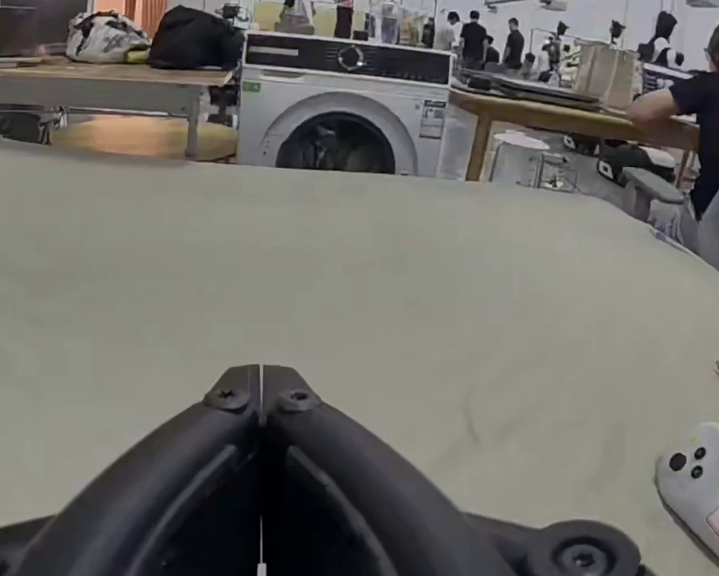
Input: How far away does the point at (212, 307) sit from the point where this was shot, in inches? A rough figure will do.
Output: 18 in.
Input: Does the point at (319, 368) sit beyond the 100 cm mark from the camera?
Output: Nope.
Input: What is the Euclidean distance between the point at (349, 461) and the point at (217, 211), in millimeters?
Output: 640 mm.
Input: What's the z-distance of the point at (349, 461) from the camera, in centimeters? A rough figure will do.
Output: 8 cm.
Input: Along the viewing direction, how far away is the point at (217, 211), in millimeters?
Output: 668 mm.
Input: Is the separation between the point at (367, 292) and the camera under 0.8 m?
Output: Yep.
